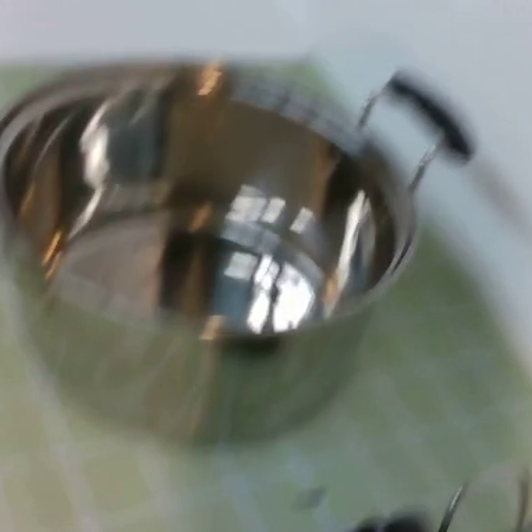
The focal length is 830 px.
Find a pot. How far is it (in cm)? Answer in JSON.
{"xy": [206, 230], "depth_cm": 60.1}
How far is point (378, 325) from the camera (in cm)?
60.4
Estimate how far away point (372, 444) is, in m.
0.531
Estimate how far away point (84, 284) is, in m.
0.552
